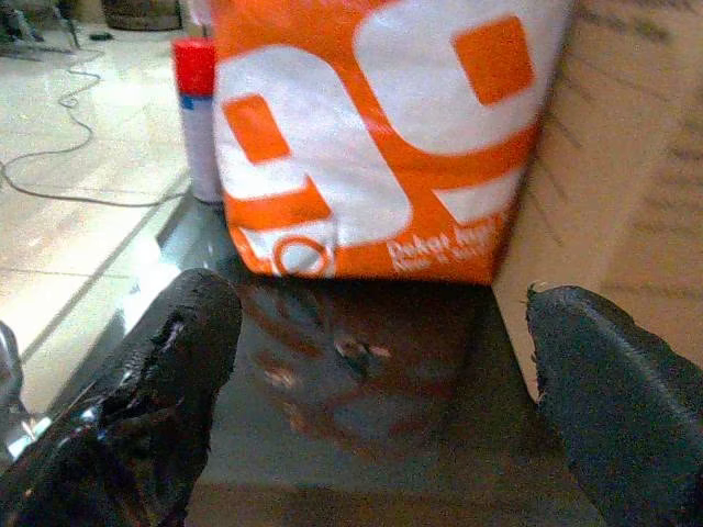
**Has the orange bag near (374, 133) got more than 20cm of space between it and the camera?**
Yes.

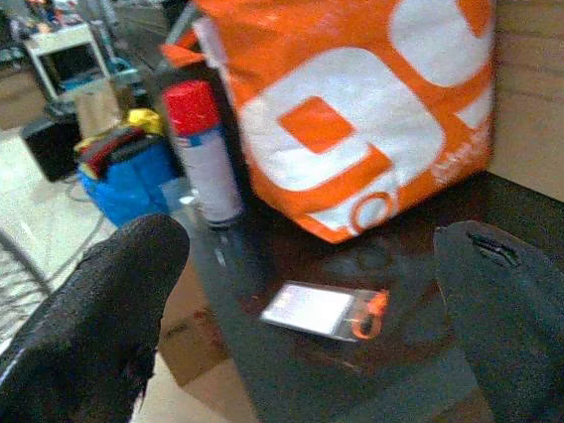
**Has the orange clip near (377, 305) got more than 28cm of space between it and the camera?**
Yes.

